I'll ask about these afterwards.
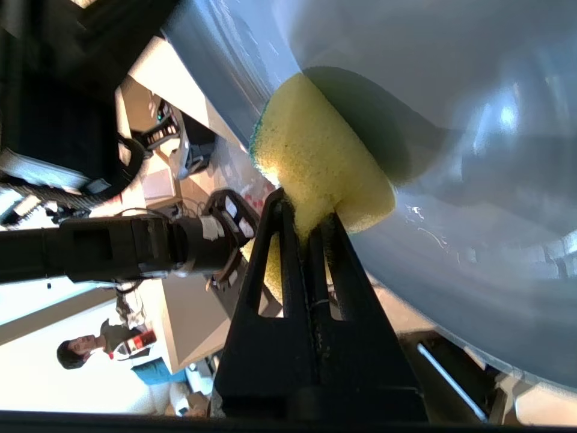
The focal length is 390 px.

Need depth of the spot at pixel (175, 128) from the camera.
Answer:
Around 2.57 m.
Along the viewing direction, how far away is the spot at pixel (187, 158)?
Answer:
Around 2.48 m.
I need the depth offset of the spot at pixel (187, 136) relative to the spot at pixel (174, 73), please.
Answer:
by 1.77 m
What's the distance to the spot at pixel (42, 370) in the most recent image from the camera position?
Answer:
The spot at pixel (42, 370) in the most recent image sits about 3.40 m away.
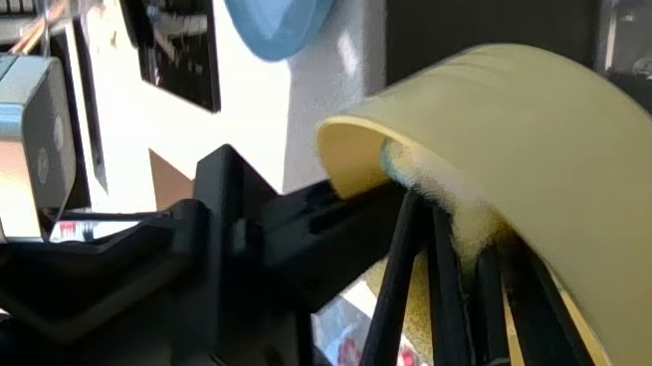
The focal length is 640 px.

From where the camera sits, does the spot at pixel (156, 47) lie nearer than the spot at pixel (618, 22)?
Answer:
No
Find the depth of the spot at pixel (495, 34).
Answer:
0.45 m.
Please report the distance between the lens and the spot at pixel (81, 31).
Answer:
About 1.21 m from the camera.
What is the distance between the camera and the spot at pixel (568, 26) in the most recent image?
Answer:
0.48 m, roughly.
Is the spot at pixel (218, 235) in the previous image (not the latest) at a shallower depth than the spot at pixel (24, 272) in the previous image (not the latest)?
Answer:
No
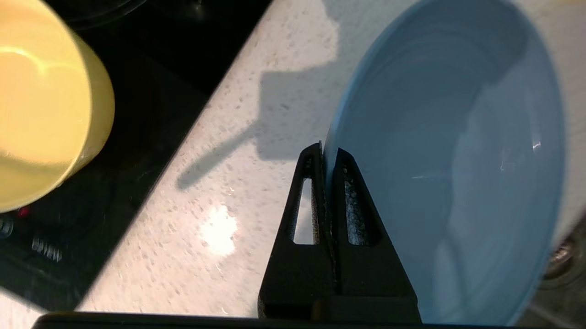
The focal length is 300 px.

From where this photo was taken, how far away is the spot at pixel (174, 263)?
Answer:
Looks like 0.22 m.
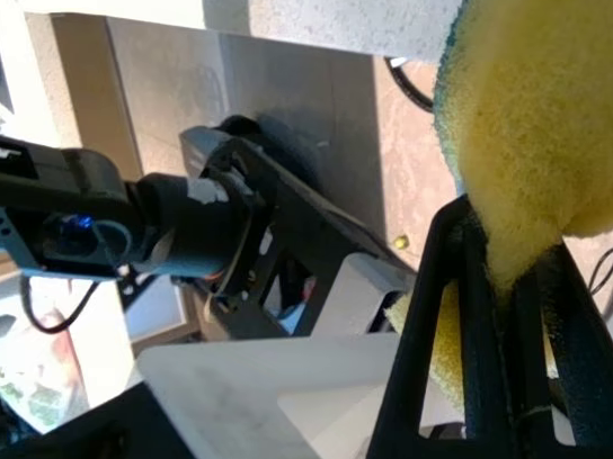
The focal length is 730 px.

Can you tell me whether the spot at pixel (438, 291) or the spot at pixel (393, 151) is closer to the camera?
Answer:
The spot at pixel (438, 291) is closest.
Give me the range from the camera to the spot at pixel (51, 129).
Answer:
The depth is 1.25 m.
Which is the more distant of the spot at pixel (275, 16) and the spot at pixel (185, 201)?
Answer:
The more distant is the spot at pixel (185, 201).
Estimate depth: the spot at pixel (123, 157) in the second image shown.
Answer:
It's roughly 1.20 m from the lens.
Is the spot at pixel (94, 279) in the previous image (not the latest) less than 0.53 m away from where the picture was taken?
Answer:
Yes
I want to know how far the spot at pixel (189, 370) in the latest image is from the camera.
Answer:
Around 0.32 m.
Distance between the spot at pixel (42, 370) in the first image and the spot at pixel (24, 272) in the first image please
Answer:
Estimated: 3.88 m.
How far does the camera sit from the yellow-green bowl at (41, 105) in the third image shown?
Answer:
It's 0.18 m away.
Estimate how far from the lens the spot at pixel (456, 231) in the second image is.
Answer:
Approximately 0.12 m.
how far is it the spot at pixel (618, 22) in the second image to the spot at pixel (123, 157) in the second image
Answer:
My estimate is 0.93 m.
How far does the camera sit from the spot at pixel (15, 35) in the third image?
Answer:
It's about 0.17 m away.
